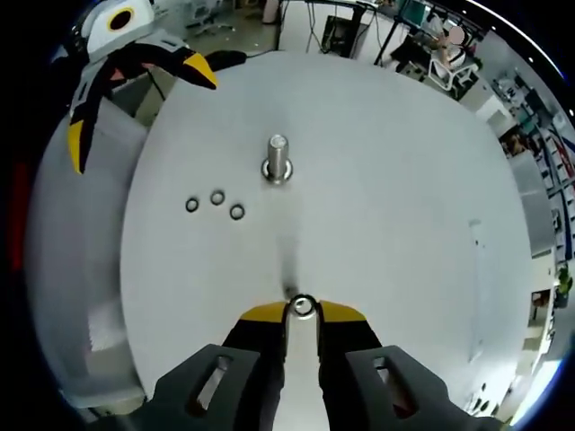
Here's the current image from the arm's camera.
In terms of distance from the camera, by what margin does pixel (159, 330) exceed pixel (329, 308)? about 6.0 cm
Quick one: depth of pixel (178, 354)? about 15.4 cm
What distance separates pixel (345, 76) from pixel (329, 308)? about 42.1 cm
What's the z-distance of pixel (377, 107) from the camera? about 29.1 cm
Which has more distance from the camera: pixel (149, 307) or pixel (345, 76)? pixel (345, 76)
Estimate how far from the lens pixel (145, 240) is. about 18.8 cm
